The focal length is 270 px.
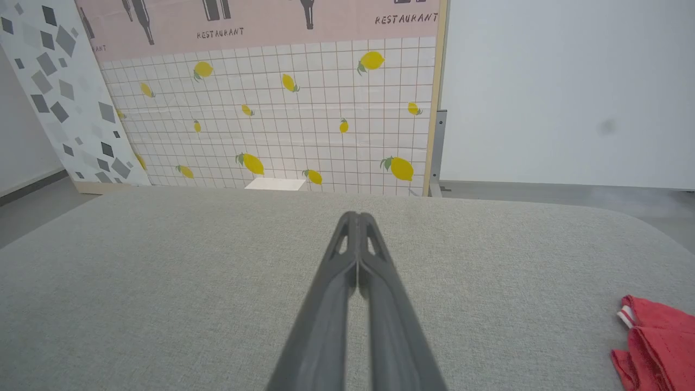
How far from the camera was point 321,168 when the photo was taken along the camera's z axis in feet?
3.340

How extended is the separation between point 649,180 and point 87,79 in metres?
2.230

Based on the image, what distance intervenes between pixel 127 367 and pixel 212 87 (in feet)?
3.100

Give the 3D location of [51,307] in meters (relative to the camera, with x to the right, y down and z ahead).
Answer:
(-0.348, 0.132, 0.293)

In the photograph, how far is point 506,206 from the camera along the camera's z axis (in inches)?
16.89

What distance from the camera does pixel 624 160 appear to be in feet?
3.090

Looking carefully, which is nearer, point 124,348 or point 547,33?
point 124,348

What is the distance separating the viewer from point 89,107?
3.608 ft

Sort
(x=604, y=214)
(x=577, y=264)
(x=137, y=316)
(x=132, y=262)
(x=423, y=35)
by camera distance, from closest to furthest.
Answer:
(x=137, y=316)
(x=577, y=264)
(x=132, y=262)
(x=604, y=214)
(x=423, y=35)

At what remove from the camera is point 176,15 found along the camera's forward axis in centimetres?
84.8

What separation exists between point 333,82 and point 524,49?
63.4cm

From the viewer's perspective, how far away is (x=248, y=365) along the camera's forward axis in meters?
0.224

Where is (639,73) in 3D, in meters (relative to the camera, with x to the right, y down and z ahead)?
(0.941, -0.391, 0.810)

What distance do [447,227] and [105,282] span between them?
0.450m

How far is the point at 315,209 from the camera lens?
0.437 m

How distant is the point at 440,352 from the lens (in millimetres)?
223

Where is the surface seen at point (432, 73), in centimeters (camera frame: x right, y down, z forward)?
(25.0, -35.9, 78.4)

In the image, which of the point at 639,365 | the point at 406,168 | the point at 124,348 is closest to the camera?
the point at 639,365

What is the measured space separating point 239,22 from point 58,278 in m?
0.816

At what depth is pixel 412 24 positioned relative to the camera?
737 mm

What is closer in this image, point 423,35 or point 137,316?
point 137,316

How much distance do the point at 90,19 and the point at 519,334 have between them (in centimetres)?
148.5
